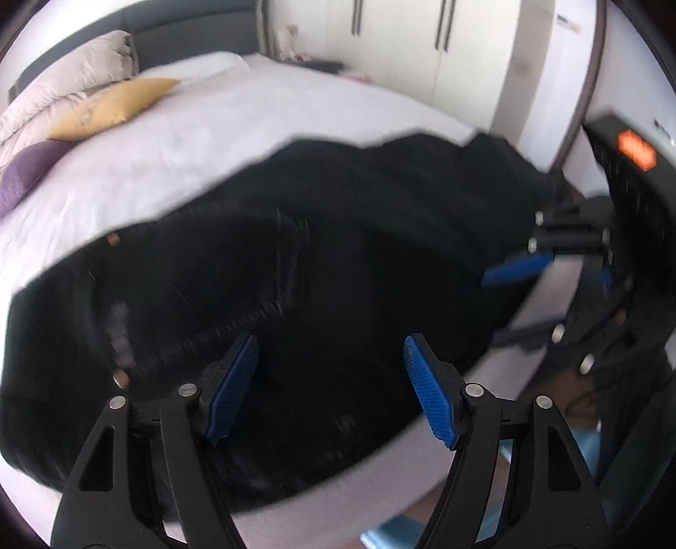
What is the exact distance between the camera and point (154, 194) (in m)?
0.322

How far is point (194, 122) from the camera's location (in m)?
0.501

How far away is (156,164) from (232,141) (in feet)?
0.515

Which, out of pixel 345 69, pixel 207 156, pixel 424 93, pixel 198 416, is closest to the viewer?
pixel 198 416

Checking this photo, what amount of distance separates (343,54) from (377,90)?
1611 mm

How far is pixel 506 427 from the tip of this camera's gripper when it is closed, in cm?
9.2

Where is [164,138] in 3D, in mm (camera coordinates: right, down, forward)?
(-382, -320, 449)

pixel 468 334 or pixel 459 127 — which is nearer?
pixel 468 334

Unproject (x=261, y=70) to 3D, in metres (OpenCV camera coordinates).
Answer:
(-0.345, -1.032, 0.966)

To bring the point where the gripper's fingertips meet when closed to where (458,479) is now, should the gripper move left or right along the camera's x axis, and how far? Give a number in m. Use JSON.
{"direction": "right", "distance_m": 0.028}

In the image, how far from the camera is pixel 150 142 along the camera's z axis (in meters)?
0.440

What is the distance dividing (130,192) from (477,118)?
1499 mm

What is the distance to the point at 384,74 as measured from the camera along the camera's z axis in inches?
54.26

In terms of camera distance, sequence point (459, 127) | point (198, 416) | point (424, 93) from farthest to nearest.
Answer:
point (424, 93) → point (459, 127) → point (198, 416)

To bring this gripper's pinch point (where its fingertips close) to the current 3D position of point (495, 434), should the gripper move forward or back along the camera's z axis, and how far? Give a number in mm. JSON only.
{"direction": "back", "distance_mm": 82}

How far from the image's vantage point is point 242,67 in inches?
39.39

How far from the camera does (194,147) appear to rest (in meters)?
0.416

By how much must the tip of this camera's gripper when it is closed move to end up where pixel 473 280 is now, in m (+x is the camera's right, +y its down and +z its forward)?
(0.120, -0.032, 0.064)

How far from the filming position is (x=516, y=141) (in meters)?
1.219

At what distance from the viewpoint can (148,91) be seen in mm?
539

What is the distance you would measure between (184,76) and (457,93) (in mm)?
1460

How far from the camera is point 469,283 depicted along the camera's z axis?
193 mm

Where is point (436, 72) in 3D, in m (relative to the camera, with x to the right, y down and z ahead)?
(0.613, -1.190, 1.072)

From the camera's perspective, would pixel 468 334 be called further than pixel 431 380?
Yes

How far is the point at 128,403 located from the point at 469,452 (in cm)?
10.2

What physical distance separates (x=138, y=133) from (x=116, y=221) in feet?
1.372

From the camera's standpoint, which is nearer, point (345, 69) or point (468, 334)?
point (468, 334)
